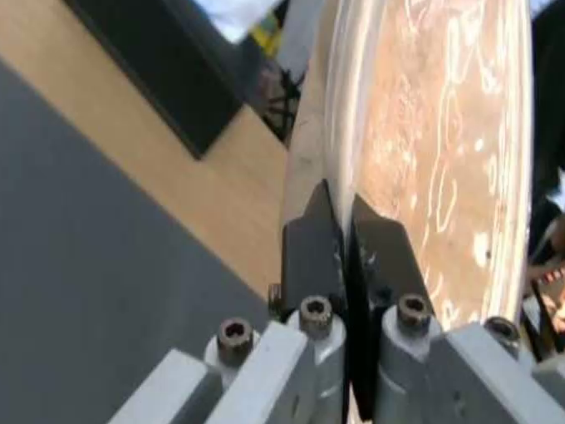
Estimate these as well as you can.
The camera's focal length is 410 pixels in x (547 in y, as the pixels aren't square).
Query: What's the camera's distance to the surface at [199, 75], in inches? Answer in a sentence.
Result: The depth is 17.0 inches.
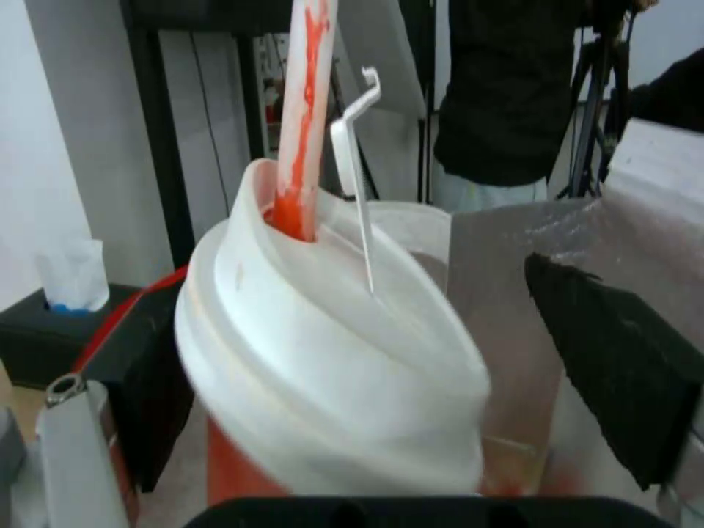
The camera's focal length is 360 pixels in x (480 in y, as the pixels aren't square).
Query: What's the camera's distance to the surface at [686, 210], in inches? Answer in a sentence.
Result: The depth is 7.6 inches.
